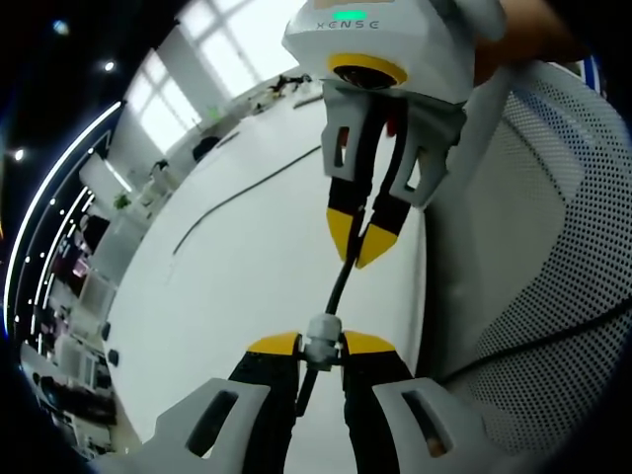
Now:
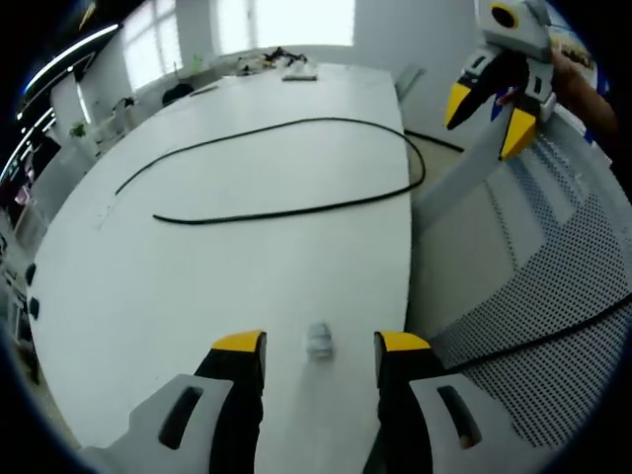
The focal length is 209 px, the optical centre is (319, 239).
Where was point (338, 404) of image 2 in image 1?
hidden
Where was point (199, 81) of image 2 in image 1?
[223, 128]
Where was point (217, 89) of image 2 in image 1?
[240, 133]
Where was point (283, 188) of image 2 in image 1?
[308, 219]
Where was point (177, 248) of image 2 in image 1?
[232, 289]
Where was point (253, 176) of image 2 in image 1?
[282, 214]
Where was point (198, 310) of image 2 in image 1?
[253, 334]
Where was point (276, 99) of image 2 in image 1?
[292, 130]
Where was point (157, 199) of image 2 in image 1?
[210, 252]
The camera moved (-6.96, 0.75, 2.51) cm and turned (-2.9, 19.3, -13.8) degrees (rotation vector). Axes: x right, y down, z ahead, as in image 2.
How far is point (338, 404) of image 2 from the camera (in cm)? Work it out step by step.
In image 1: hidden, so can't triangulate
Depth by eye ≈ 14.4 cm
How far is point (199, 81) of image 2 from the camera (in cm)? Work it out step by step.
In image 1: (223, 128)
Lens distortion: too large to triangulate
Depth by eye ≈ 159.2 cm
